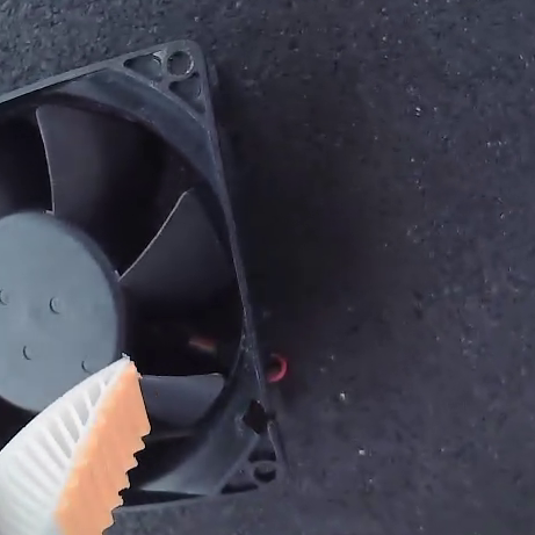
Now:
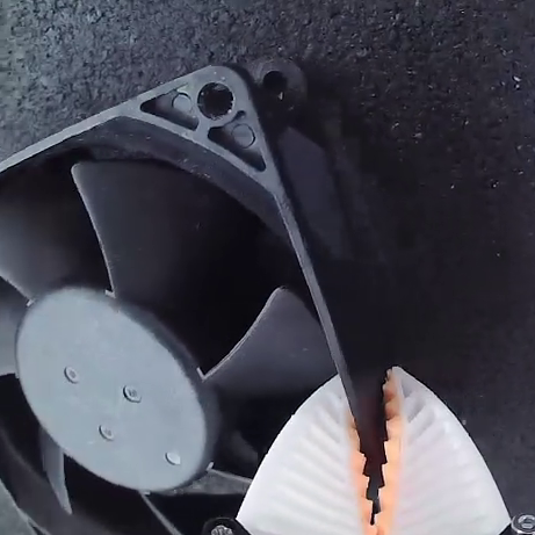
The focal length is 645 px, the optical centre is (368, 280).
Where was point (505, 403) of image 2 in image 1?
[384, 376]
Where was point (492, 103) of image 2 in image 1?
[393, 125]
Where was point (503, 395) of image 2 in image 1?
[383, 369]
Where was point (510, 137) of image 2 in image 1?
[403, 152]
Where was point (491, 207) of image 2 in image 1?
[384, 206]
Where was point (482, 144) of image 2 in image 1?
[381, 156]
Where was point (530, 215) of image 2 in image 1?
[414, 215]
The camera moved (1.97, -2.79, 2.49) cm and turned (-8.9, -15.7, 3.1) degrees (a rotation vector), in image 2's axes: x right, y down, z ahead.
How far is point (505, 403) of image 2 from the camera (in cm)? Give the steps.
Same point in image 1: (384, 376)
Lens distortion: small
With the camera's turn undone = (384, 376) rotated by (8.9, 15.7, -3.1) degrees = (568, 271)
Shift in y = 271 - 403 = -132 px
Pixels from centre = 271 - 280 = -9 px
Depth = (focal length * move down - pixels from centre * move ahead) / shift = (645 * (-2.79) - (-9) * 2.49) / (-132) = (-1799.55 - (-22.41)) / (-132) = -1777.14 / (-132) = 13.5 cm
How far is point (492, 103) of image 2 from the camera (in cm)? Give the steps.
Same point in image 1: (393, 125)
Lens distortion: too large to triangulate
Estimated depth ≈ 10.7 cm
